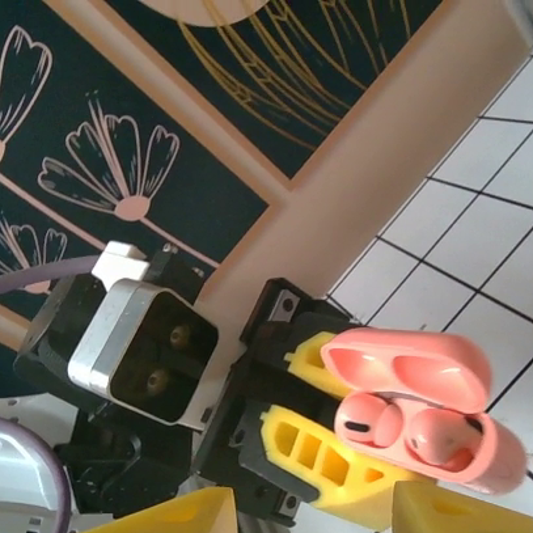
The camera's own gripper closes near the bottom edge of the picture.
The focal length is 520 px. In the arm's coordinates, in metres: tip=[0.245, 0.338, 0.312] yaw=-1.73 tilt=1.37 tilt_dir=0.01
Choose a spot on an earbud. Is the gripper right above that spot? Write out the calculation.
Earbud: pixel (369, 419)
Spot straight below the gripper: below the picture
Gap right in the picture: about -0.013 m
Gap up in the picture: about 0.053 m
Picture right, in the arm's axes = (cos(yaw), sin(yaw)) = (cos(-1.73), sin(-1.73)) = (-0.159, -0.987)
Picture up, in the arm's axes = (-sin(yaw), cos(yaw)) = (0.987, -0.159)
Move = gap right * picture right + gap up * picture up = -0.013 * (-0.159, -0.987) + 0.053 * (0.987, -0.159) = (0.054, 0.004) m
Goal = tip + move = (0.245, 0.338) + (0.054, 0.004) = (0.299, 0.342) m
Distance to move = sqrt(0.054^2 + 0.004^2) = 0.054 m
Lined up (within 0.02 m)? 0.054 >= 0.02, so no
